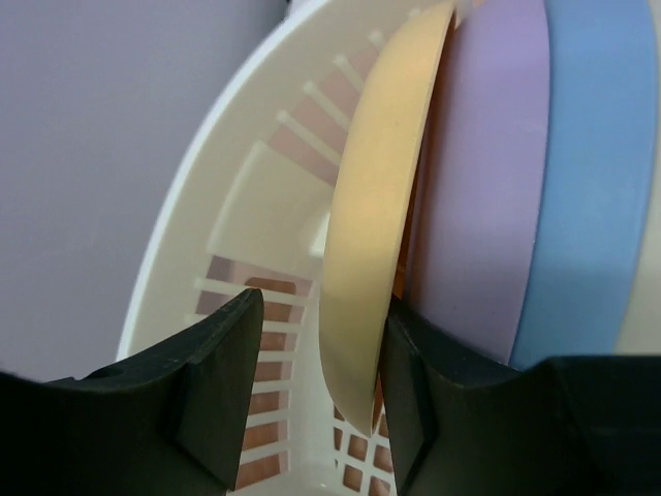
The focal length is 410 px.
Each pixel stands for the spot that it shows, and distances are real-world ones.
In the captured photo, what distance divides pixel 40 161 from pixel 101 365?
177 mm

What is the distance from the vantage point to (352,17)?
0.638ft

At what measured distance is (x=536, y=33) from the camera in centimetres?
10.5

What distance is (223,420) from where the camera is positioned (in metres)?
0.10

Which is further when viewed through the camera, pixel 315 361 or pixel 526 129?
pixel 315 361

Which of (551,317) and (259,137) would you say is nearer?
(551,317)

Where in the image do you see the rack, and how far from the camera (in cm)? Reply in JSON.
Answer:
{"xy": [241, 207], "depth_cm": 24.3}

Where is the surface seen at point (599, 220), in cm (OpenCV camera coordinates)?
(5.6, -0.7, 8.4)

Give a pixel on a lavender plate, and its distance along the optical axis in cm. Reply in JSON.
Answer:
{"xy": [486, 176], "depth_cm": 10.4}

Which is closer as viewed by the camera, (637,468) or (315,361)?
(637,468)

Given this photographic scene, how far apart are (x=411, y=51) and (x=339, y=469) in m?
0.29

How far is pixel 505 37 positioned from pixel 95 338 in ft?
1.23

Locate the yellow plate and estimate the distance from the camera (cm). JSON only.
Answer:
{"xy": [380, 207], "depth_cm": 11.3}

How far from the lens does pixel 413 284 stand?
0.389 ft

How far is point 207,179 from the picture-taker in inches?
8.73

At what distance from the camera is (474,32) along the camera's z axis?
0.12 meters

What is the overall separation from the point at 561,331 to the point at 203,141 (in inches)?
7.39

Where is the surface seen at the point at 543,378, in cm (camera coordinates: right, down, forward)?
(1.9, 1.2, 3.7)

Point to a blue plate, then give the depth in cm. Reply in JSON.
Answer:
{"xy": [591, 176], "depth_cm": 8.5}

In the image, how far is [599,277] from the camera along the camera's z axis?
0.08 meters

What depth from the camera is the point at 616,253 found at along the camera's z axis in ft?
0.27
